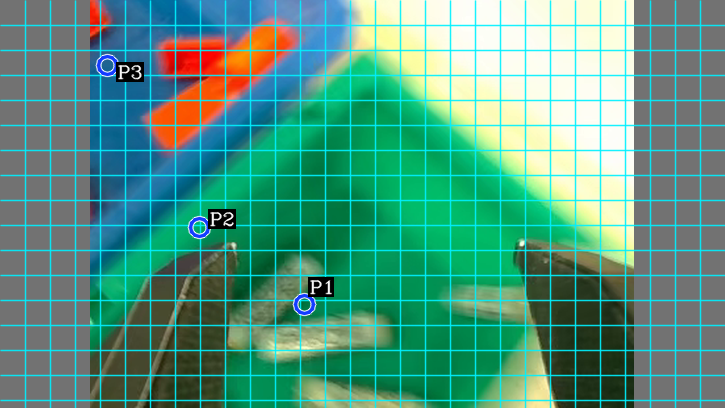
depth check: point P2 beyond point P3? nope
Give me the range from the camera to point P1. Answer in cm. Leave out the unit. 21.7
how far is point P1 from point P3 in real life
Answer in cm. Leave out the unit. 15.3
